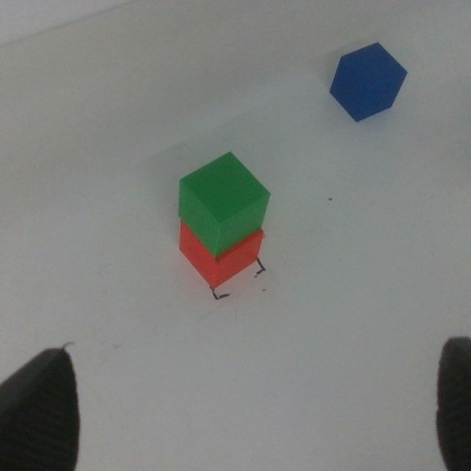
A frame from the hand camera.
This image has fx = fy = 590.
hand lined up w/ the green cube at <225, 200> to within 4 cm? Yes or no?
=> no
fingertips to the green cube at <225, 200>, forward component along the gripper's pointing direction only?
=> 312 mm
